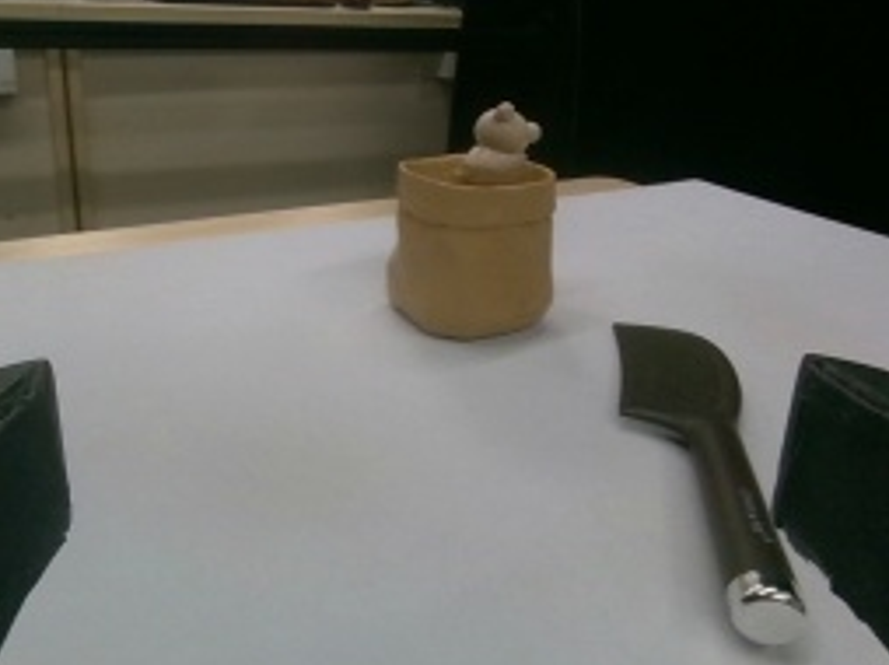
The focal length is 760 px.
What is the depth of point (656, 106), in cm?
125.4
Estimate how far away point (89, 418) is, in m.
0.295
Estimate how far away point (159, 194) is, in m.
1.586
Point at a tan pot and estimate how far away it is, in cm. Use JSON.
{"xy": [474, 253], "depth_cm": 35.3}
